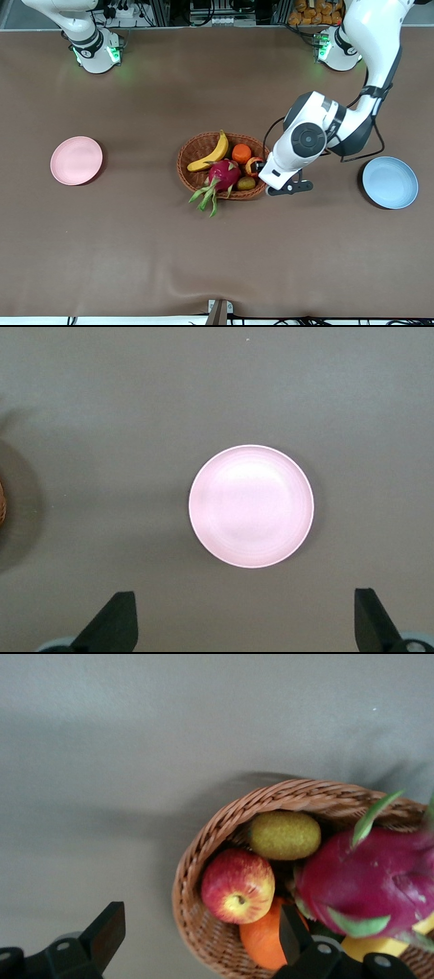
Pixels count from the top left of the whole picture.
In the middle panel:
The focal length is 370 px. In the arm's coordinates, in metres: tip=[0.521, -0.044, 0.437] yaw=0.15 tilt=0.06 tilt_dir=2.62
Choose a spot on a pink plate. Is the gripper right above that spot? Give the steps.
Pink plate: pixel (250, 505)
Going straight down, the gripper lands at: (275, 479)
Error right in the picture ≈ -0.040 m
Error up in the picture ≈ -0.043 m
Picture right, in the arm's axes = (cos(yaw), sin(yaw)) = (cos(0.15), sin(0.15)) = (0.989, 0.149)
Picture up, in the arm's axes = (-sin(yaw), cos(yaw)) = (-0.149, 0.989)
Move = error right × picture right + error up × picture up = -0.040 × (0.989, 0.149) + (-0.043) × (-0.149, 0.989) = (-0.033, -0.048) m
Target = tip + move = (0.521, -0.044) + (-0.033, -0.048) = (0.488, -0.092) m
Length of the move = √((-0.033)² + (-0.048)²) = 0.058 m
Lined up (within 0.02 m)? 0.058 ≥ 0.02, so no
